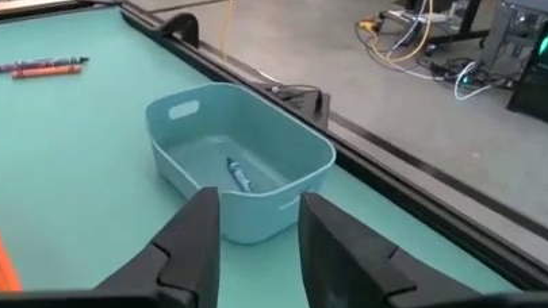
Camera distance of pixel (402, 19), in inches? 118.4in
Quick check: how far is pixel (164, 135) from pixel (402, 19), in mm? 2917mm
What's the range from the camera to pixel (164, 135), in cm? 39.5cm
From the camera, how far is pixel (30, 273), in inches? 11.3in
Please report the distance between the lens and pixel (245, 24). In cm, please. 301.6cm
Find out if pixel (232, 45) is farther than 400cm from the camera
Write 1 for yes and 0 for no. 0
